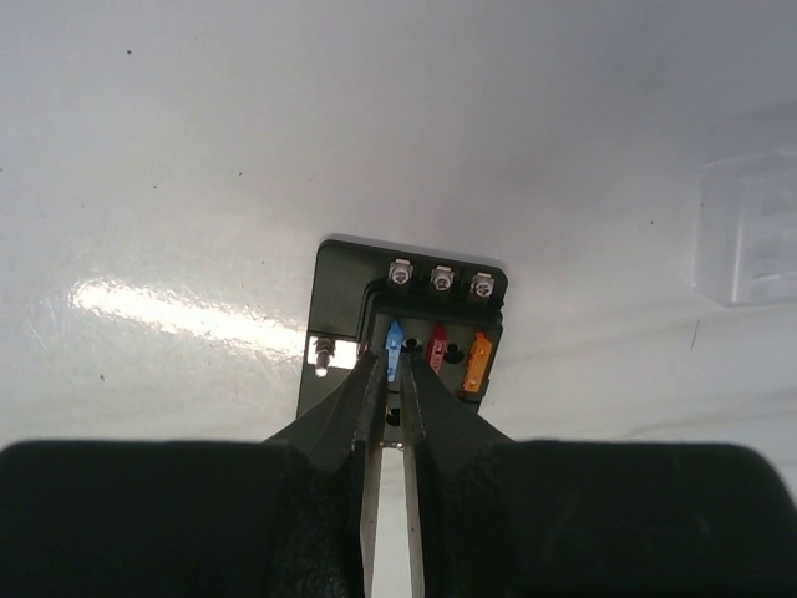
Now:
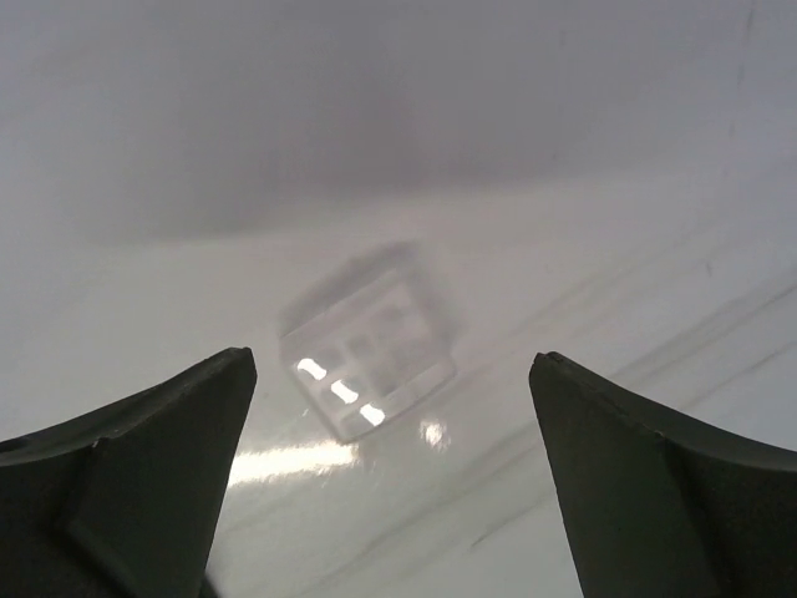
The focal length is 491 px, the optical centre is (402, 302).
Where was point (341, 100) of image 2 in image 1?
out of view
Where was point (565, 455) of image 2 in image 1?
on the gripper
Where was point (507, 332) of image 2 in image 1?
out of view
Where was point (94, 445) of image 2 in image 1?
on the gripper
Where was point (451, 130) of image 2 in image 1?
out of view
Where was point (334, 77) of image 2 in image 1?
out of view
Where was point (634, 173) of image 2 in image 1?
out of view
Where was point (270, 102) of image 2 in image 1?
out of view
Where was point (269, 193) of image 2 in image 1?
out of view
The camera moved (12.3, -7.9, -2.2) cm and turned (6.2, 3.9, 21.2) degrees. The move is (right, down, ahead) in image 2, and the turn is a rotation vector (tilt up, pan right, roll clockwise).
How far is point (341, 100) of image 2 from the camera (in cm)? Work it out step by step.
Same point in image 1: out of view, so can't triangulate
Depth: about 18.5 cm
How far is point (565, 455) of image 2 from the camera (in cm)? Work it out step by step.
Same point in image 1: it moves with the camera, so can't triangulate
Depth: about 12.1 cm
